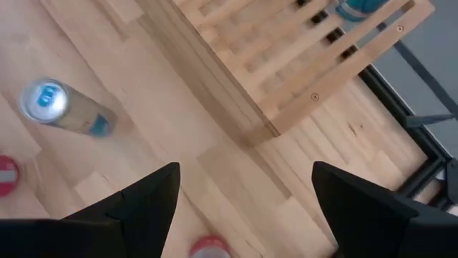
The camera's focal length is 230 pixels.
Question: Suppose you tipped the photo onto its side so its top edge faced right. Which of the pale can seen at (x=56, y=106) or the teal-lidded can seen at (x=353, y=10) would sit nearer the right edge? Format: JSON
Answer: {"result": "the teal-lidded can"}

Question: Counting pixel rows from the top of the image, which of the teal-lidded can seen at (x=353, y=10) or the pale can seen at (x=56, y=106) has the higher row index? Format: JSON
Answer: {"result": "the pale can"}

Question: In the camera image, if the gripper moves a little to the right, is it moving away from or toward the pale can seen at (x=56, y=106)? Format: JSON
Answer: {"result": "away from"}

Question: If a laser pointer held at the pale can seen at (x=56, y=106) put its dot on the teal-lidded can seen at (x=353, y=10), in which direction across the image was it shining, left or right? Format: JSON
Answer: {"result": "right"}

